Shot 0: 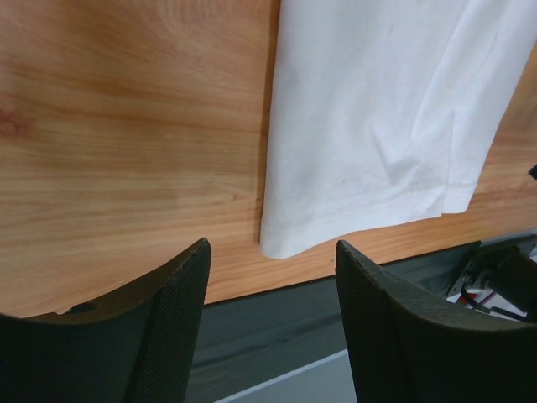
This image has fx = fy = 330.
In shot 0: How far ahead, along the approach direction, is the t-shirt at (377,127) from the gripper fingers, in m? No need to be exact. 0.08 m.
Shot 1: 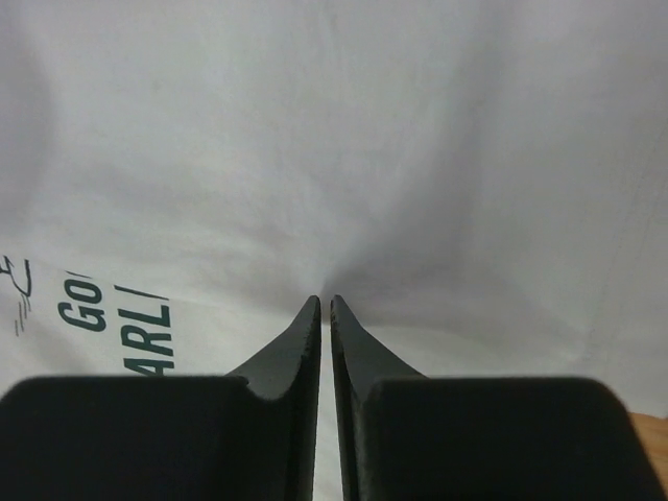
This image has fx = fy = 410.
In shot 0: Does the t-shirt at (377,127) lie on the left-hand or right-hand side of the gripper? Right.
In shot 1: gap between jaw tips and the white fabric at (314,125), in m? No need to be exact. 0.06 m.
